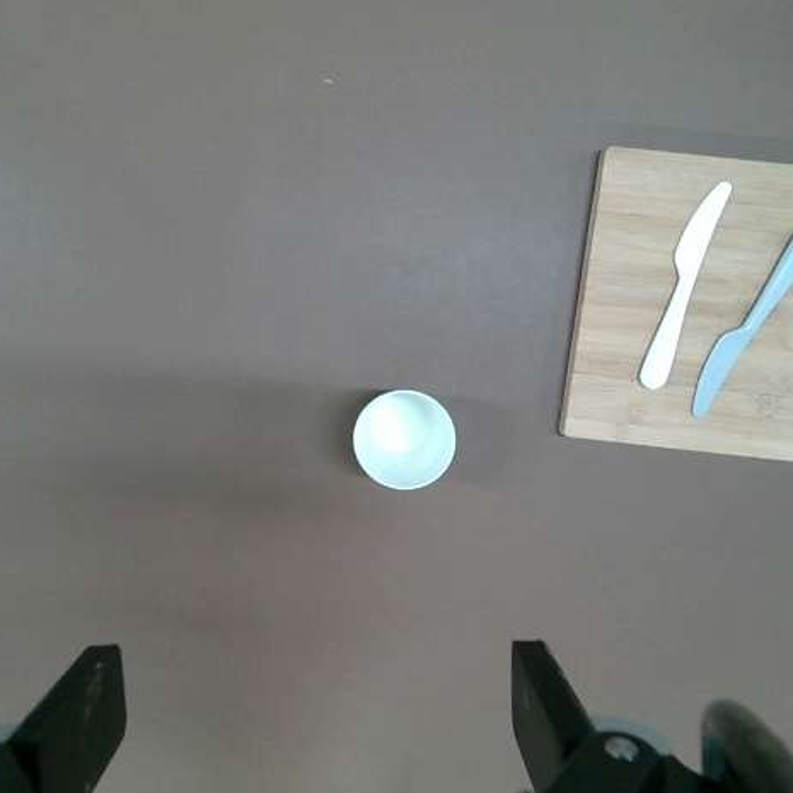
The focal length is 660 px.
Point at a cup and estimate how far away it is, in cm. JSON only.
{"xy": [403, 434], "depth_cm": 56.3}
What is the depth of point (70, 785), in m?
0.12
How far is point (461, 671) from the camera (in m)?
0.61
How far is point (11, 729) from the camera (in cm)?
62.9
